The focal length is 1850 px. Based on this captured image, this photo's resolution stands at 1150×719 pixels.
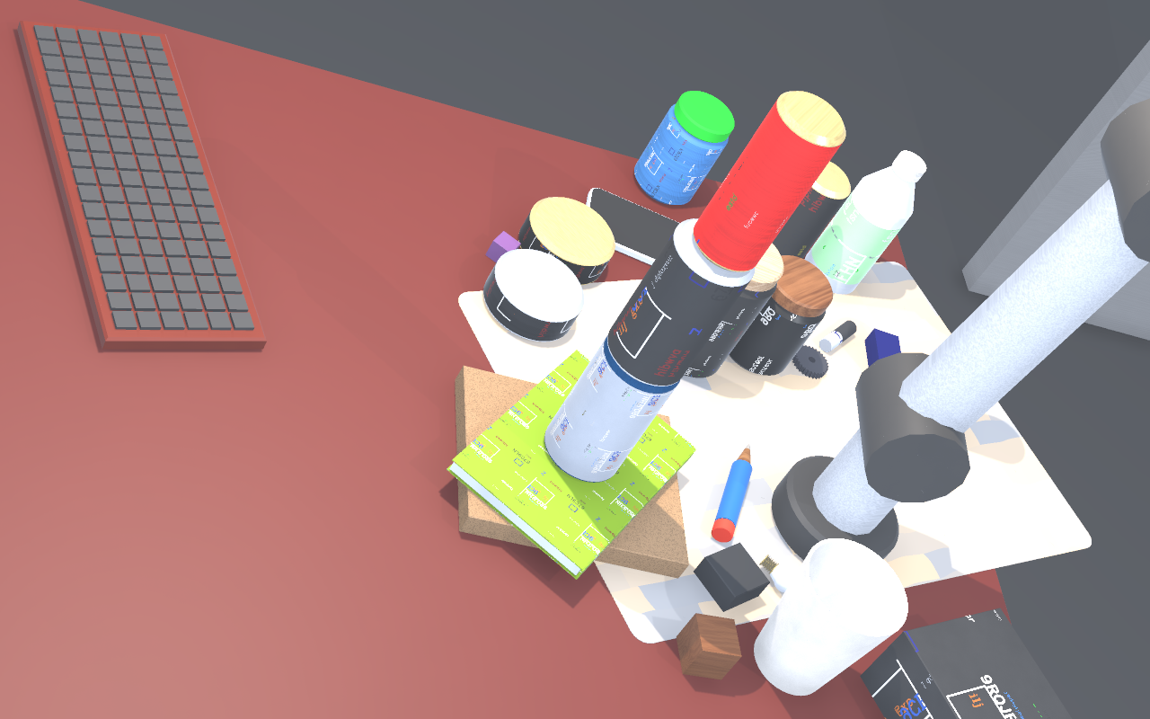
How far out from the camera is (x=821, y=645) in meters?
1.407

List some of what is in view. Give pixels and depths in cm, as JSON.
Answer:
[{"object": "keyboard", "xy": [138, 191], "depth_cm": 150.1}]

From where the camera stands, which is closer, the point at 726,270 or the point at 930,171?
the point at 726,270

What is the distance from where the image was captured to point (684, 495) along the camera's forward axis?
156.0 centimetres

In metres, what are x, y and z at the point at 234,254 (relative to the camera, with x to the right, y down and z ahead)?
(-0.277, -0.085, 1.504)

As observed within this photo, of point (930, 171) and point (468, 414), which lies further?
point (930, 171)

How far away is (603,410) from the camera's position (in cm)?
141.4

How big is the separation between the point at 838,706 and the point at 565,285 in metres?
0.431

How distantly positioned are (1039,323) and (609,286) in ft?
1.469

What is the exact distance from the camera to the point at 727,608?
148.7 cm

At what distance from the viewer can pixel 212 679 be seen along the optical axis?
1.251 m

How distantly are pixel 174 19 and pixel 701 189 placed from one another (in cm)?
128.9

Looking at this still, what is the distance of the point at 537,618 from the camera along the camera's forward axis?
140.6 centimetres

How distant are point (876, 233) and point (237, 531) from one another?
29.03 inches

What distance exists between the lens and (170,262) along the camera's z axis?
1.464 meters

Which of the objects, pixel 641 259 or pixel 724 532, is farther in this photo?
pixel 641 259

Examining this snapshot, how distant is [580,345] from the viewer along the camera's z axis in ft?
5.348

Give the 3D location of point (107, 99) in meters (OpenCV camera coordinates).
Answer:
(-0.394, -0.219, 1.557)
